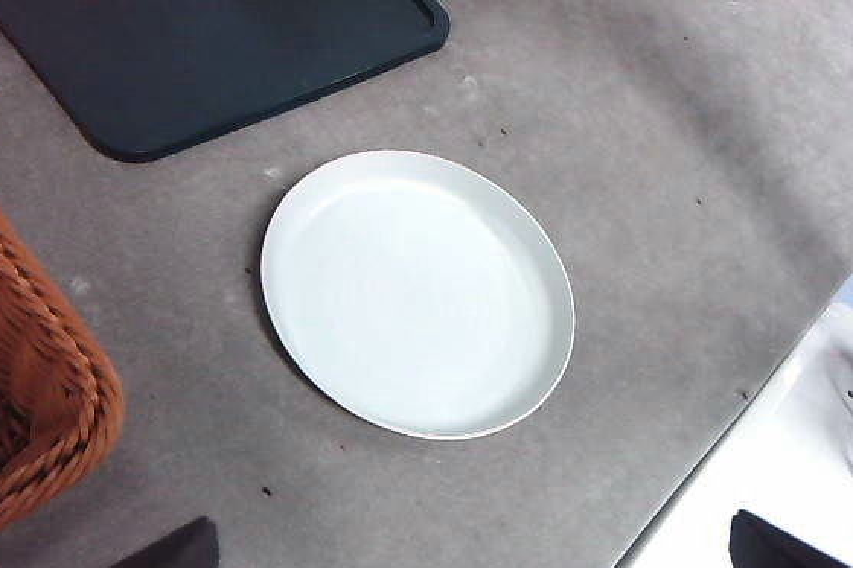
the wicker basket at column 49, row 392 side relative to gripper (left/right) ... left
remaining fingertip advance to the white plate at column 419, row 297 ... 0.293 meters
forward distance from fingertips along the tool axis to the wicker basket ... 0.154 meters
the white plate L/R of the gripper ... left
